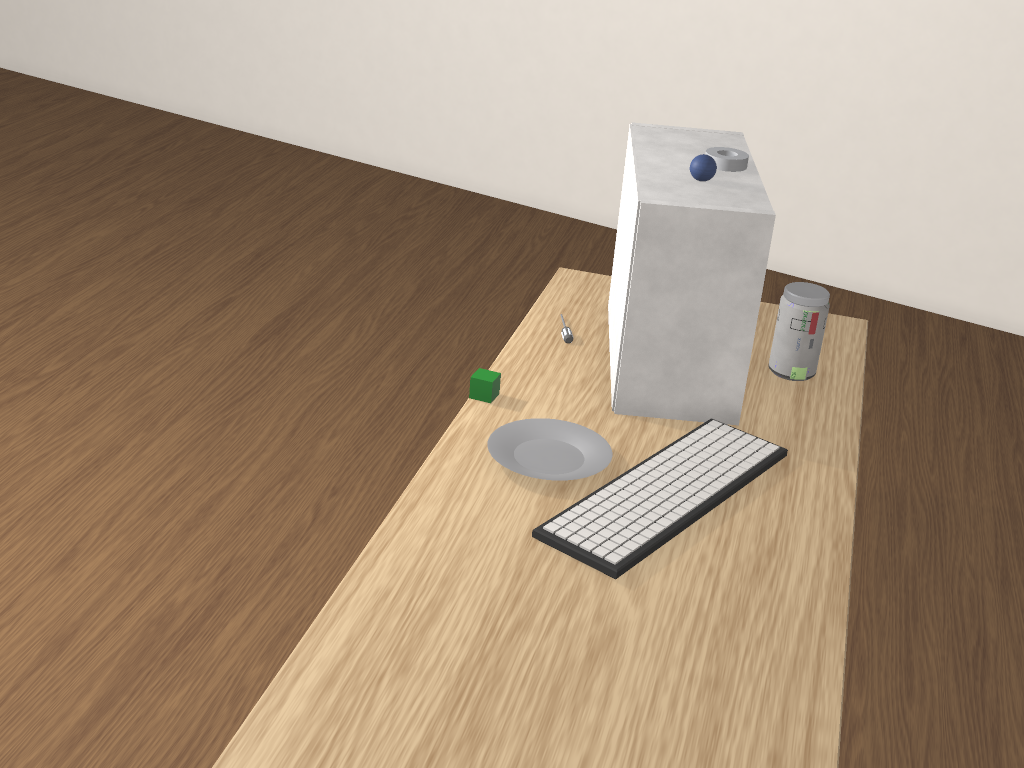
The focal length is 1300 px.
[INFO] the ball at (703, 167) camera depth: 1.90 metres
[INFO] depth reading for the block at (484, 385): 1.95 metres
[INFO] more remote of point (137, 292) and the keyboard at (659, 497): point (137, 292)
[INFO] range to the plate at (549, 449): 1.84 metres
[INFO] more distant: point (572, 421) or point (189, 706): point (189, 706)
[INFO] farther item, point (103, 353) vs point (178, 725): point (103, 353)
